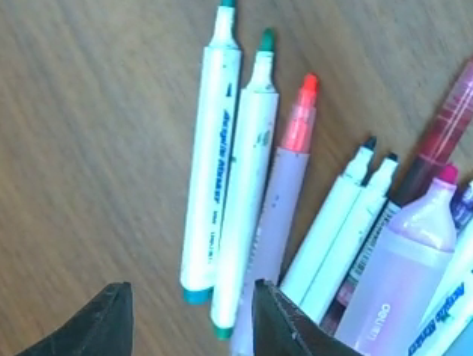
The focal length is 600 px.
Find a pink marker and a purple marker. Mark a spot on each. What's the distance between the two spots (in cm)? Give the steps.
Pink marker: pixel (413, 252), depth ≈ 18.6 cm
Purple marker: pixel (292, 154), depth ≈ 19.8 cm
Gap in the image plane ≈ 4.8 cm
Depth gap = 19.8 − 18.6 = 1.2 cm
Straight-line distance = √(gap in the image plane² + depth gap²) = √(4.8² + 1.2²) = 4.9 cm
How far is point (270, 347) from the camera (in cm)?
11.4
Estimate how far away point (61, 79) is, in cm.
21.8
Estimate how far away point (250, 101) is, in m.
0.198
